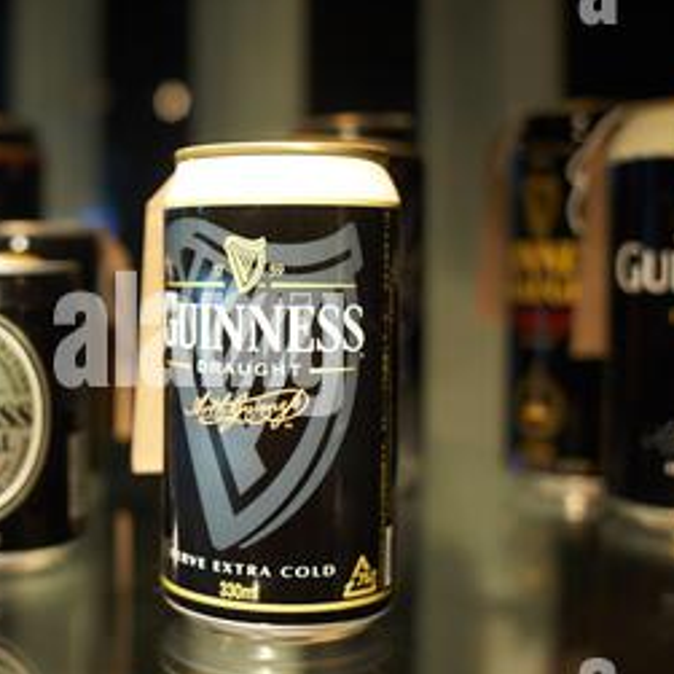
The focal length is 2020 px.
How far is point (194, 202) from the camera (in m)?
0.551
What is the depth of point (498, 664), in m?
0.560
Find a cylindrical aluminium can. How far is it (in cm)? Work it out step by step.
Location: (280, 385)
Edge pixels: (280, 143), (280, 632)
Span in pixels = 632 - 143 = 489 px
Physical span ~ 13.2 cm
Distance from the camera = focal length * physical span / span in pixels = 2020 * 13.2 / 489 = 54.5 cm
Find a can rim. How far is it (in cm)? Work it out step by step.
Location: (288, 149)
Edge pixels: (175, 154), (385, 149)
Span in pixels = sqrt((385 - 175)**2 + (154 - 149)**2) = 210 px
Physical span ~ 5.7 cm
Distance from the camera = focal length * physical span / span in pixels = 2020 * 5.7 / 210 = 54.8 cm
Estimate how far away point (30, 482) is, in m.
0.622
